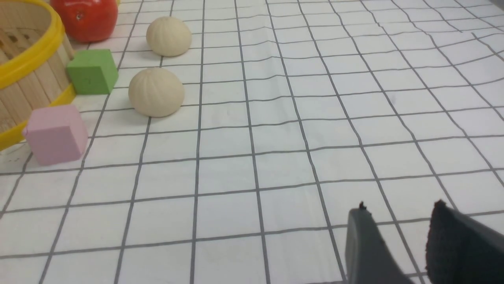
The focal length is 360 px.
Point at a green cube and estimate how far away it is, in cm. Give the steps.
Position in the image: (91, 69)
Edge pixels: (68, 72), (117, 71)
Size in pixels = sqrt((117 - 68)**2 + (72 - 71)**2) = 49 px
Real size ~ 4.9 cm
Distance = focal length * real size / size in pixels = 360 * 4.9 / 49 = 36.0 cm
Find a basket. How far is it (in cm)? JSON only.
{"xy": [36, 47], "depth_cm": 32.0}
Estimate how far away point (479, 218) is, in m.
0.265
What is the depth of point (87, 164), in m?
0.308
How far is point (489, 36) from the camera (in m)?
0.459
